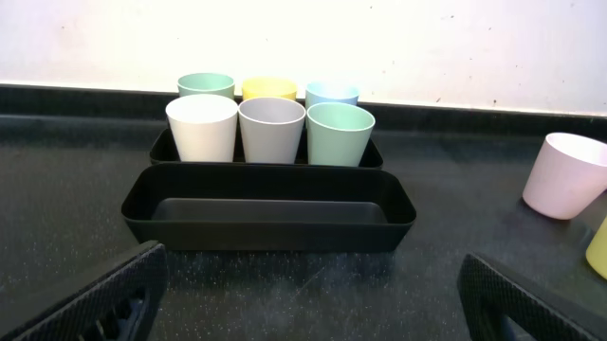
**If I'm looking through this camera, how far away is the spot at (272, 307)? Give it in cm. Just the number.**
24.6

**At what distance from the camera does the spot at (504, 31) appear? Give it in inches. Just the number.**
20.7

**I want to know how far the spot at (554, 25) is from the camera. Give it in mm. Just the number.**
534

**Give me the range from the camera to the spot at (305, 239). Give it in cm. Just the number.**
28.3

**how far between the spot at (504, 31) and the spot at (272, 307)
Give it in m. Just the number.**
0.587

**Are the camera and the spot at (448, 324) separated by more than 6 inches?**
yes

